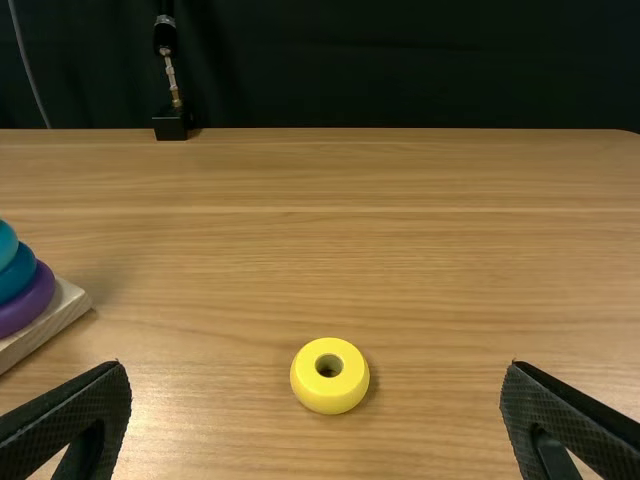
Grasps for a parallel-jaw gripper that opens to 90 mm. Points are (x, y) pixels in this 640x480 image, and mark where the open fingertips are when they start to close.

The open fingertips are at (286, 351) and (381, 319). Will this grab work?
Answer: No

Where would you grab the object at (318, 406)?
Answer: [[274, 380], [384, 385]]

